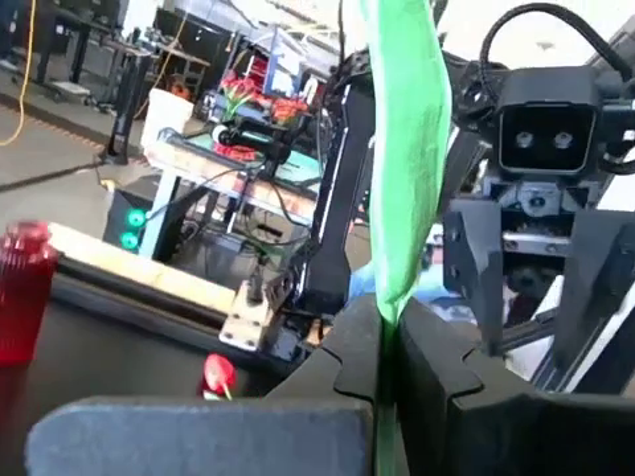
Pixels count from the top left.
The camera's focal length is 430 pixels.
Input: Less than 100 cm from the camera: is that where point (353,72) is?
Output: yes
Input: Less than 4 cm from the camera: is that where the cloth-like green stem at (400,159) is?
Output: no
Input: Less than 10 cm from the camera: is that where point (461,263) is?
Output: no
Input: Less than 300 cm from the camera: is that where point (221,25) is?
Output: no
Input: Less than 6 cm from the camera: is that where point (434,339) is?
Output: no
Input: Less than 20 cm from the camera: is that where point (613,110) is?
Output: no
